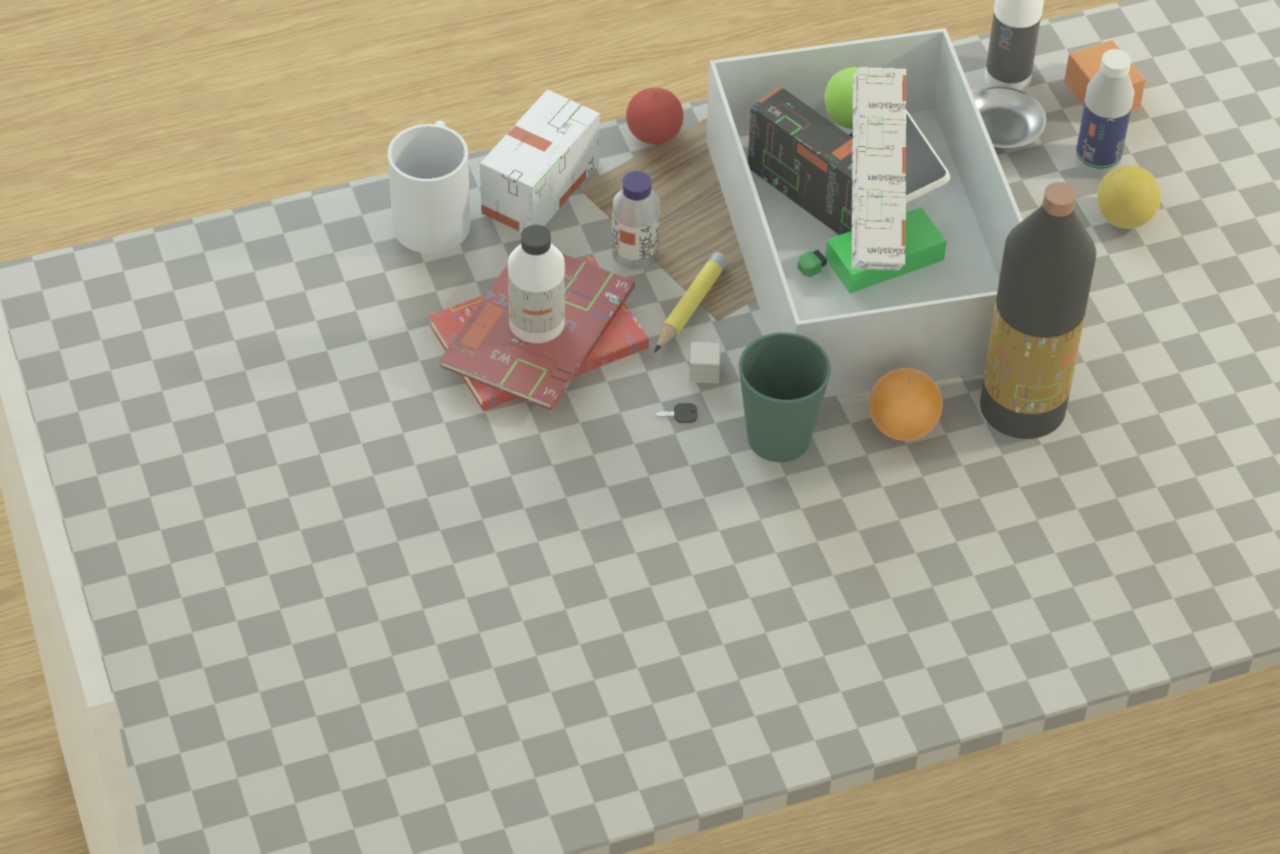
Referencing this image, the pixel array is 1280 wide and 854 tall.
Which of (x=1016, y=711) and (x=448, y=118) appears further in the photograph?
(x=448, y=118)

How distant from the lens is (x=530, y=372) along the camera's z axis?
310.6 centimetres

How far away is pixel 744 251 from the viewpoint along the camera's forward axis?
3.23 m

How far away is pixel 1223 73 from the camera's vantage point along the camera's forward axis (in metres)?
3.44

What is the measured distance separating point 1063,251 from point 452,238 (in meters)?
0.68

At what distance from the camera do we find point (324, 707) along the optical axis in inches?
113.15

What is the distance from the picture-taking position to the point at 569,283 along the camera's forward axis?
3184 millimetres

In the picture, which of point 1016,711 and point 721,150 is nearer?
point 1016,711

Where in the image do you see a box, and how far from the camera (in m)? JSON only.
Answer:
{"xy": [879, 168], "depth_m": 3.100}

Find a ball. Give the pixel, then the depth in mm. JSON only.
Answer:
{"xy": [1128, 197], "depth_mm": 3232}

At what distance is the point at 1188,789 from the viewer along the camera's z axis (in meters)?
3.90

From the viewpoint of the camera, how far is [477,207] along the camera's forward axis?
10.779 ft

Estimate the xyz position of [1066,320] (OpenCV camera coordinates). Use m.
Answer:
(0.411, -0.103, 2.962)

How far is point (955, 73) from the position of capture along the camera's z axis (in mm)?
3273

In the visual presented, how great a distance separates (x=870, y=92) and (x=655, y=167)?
1.026 feet

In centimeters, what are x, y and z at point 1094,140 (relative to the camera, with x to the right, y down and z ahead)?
(48.6, -30.7, 328.8)

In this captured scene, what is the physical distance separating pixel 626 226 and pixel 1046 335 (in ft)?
1.55

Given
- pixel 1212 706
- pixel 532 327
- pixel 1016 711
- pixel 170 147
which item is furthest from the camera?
pixel 170 147

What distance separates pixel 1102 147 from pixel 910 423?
0.45 metres
